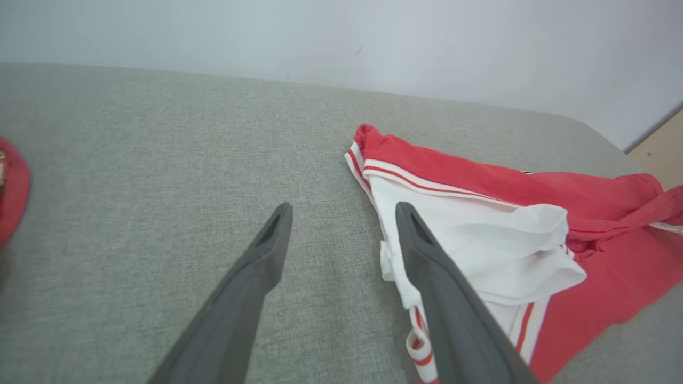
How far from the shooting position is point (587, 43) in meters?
0.556

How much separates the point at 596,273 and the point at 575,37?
612 millimetres

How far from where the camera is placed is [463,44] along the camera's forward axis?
49.0 centimetres

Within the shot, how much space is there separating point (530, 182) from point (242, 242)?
0.755ft

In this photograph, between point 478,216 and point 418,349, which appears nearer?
point 418,349

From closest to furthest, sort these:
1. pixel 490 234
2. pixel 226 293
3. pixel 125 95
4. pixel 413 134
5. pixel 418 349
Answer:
pixel 226 293 < pixel 418 349 < pixel 490 234 < pixel 125 95 < pixel 413 134

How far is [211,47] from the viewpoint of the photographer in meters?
0.387

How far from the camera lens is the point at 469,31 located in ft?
1.557

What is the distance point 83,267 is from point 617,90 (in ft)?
3.618

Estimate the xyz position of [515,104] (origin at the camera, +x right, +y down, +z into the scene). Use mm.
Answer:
(432, -197, 638)

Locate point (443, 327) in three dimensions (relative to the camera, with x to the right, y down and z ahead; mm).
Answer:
(26, 36, 65)

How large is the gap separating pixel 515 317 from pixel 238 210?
17.8 centimetres

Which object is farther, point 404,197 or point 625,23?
point 625,23

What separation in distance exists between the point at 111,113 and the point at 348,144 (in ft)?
0.620

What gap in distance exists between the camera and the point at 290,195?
0.181 meters

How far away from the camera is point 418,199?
7.14 inches

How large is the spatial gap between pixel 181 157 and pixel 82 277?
0.089m

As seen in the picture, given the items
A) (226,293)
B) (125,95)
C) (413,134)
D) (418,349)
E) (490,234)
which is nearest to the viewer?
(226,293)

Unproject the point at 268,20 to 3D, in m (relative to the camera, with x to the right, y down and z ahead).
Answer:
(-0.106, -0.242, 0.382)

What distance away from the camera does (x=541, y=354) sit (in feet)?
0.469

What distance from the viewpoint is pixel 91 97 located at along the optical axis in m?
0.206

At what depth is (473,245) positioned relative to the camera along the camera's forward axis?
0.525ft

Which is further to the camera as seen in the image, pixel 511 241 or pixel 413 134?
pixel 413 134
